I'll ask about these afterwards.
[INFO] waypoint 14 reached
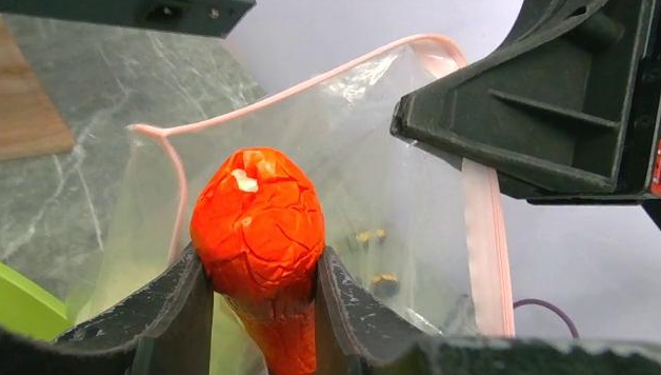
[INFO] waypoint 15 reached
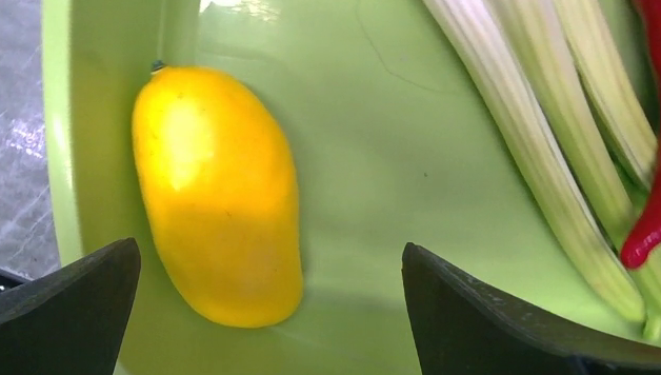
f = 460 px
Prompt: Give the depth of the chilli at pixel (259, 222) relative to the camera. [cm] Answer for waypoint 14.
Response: 11.4 centimetres.

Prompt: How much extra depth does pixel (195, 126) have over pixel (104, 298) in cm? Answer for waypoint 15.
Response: 4.1 centimetres.

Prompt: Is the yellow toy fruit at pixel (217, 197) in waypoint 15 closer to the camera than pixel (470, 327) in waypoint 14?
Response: Yes.

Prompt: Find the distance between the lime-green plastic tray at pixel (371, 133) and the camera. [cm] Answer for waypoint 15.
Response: 22.3 centimetres.

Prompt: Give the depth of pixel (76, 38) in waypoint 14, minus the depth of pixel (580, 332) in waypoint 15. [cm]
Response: 50.6 centimetres.

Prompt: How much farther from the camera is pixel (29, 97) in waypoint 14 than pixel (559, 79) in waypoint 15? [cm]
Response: 27.5 centimetres.

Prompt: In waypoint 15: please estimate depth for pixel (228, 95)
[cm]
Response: 16.2 centimetres.

